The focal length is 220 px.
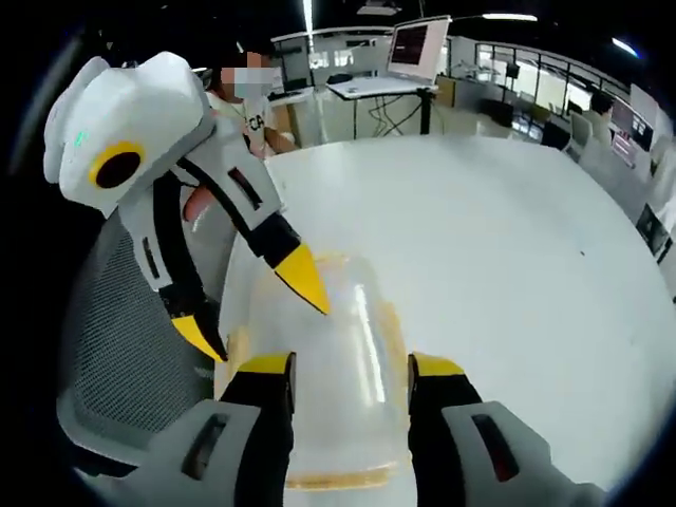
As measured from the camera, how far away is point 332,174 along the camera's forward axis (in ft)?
1.41

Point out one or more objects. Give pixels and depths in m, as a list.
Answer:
- container (333, 370): 0.196 m

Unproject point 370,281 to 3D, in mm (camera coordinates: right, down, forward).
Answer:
(27, 28, 259)

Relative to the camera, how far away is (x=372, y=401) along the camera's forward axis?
0.565 feet

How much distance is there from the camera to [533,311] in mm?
200

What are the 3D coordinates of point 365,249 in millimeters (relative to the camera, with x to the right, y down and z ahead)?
(25, -10, 291)

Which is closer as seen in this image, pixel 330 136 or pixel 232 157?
pixel 232 157

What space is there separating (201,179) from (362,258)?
21.4cm

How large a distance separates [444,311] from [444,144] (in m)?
0.50

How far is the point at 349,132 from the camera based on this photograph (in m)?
2.58

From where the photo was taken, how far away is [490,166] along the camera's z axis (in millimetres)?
428

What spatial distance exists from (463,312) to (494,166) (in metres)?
0.43

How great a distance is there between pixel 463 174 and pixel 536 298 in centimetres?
29.7

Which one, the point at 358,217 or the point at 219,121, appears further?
the point at 358,217

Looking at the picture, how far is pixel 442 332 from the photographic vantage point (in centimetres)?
20.8

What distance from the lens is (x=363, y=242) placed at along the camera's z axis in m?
0.30

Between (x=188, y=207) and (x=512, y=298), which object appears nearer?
(x=188, y=207)

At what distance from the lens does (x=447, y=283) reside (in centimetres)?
24.5
